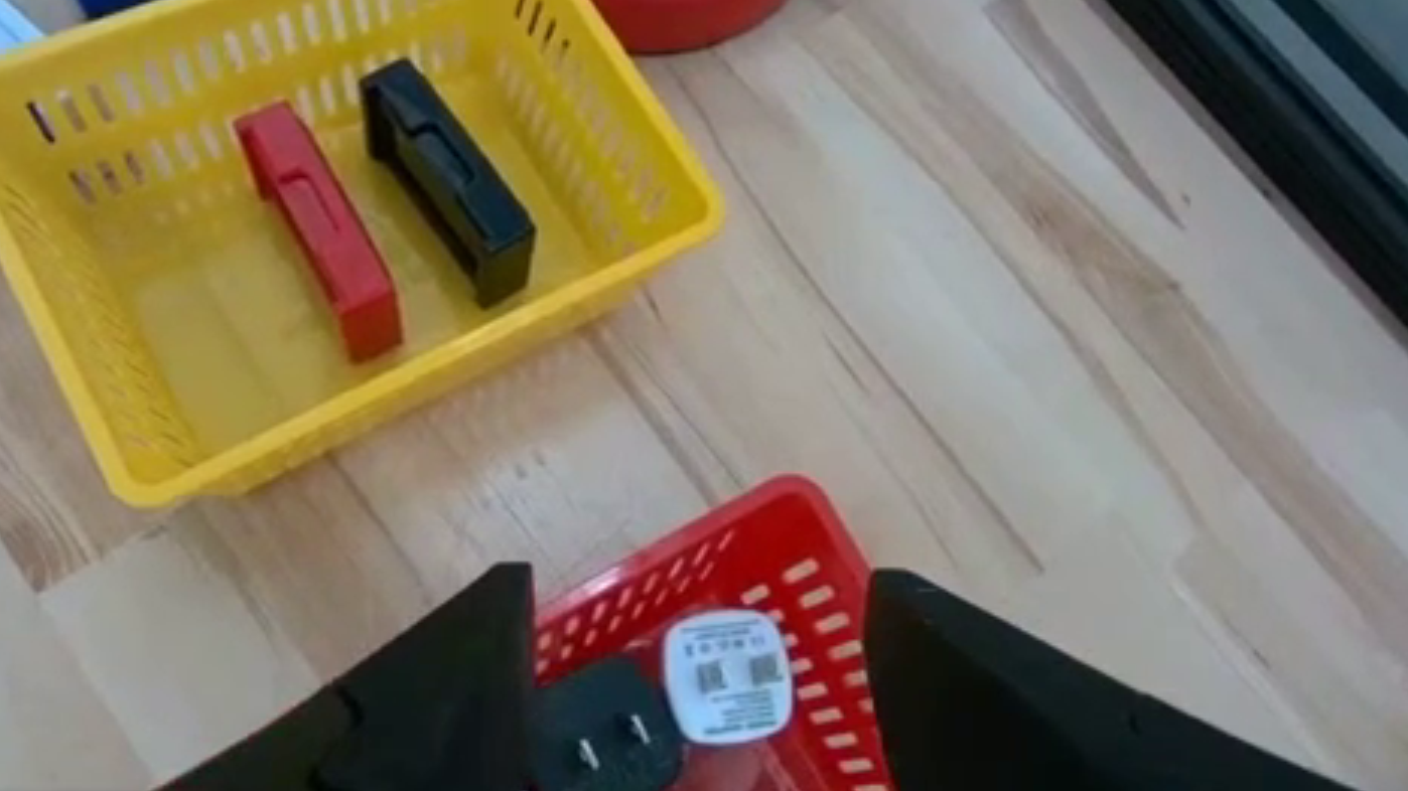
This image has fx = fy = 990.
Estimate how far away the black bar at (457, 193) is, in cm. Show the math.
True size ≈ 6.9 cm
Edges: (369, 73), (525, 285)
Size in pixels = √((525 − 369)² + (285 − 73)²) = 263 px
Distance from the camera = focal length × true size / size in pixels = 990 × 6.9 / 263 = 26.0 cm
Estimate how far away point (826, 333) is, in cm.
30.2
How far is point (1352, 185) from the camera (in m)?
0.339
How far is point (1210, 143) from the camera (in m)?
0.353
